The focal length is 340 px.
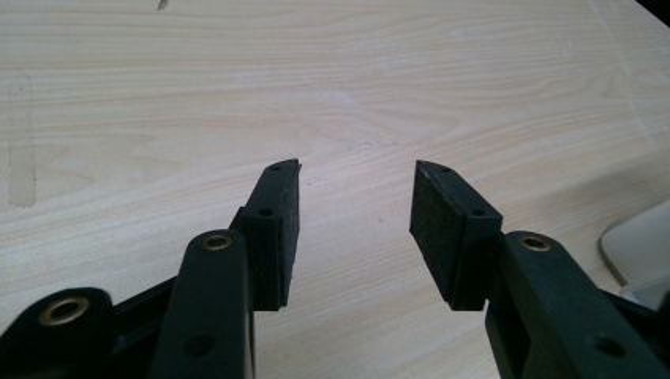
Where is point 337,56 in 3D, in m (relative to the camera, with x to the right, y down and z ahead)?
(0.002, -0.104, 0.267)

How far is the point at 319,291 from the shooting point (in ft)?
0.550

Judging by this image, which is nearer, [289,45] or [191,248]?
[191,248]

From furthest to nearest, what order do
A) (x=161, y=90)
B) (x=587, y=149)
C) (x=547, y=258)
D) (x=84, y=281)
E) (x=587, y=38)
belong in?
(x=587, y=38) → (x=587, y=149) → (x=161, y=90) → (x=84, y=281) → (x=547, y=258)

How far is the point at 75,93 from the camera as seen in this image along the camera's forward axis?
189 millimetres

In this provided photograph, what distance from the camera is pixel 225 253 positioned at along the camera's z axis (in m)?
0.071

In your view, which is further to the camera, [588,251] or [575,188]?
[575,188]

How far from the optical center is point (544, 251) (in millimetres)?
71

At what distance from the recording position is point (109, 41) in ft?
0.705

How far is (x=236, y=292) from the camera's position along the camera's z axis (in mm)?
61

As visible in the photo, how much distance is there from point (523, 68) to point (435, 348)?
0.292m

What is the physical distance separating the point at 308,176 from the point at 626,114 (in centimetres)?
34.6

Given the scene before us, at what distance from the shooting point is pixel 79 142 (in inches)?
6.89

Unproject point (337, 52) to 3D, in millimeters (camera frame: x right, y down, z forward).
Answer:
(2, -108, 270)

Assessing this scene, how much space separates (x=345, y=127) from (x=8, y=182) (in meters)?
0.177

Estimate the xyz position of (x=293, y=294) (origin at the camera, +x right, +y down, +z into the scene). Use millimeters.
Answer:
(-20, 50, 163)

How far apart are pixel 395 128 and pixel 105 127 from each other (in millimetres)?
177

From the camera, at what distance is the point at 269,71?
0.783 feet

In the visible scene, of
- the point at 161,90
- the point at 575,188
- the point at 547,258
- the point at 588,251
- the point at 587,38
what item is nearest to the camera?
the point at 547,258

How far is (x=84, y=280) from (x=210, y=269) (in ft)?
0.378

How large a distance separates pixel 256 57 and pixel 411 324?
20.0 centimetres

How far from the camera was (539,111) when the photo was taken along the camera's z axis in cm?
30.2
